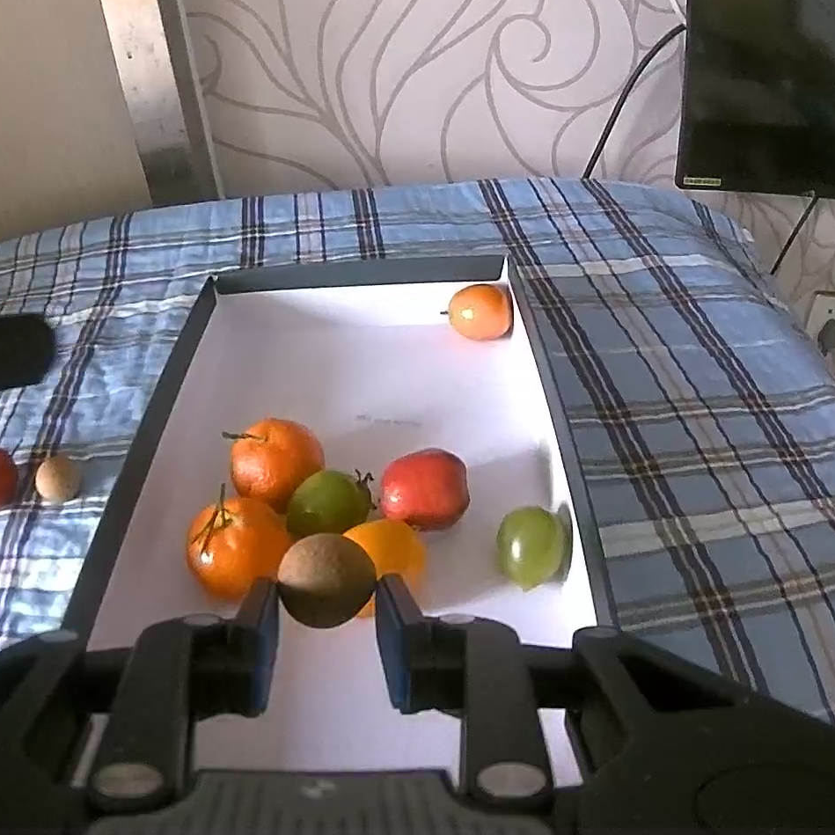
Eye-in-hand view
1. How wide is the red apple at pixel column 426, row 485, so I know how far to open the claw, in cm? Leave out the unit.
3.3
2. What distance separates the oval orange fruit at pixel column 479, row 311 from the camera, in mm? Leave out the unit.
336
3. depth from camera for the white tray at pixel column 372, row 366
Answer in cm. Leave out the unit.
34.0
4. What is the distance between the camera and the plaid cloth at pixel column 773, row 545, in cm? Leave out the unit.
22.2
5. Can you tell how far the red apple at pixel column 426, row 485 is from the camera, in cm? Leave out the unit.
23.8
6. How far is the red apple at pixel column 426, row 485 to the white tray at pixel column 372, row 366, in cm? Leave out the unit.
11.6
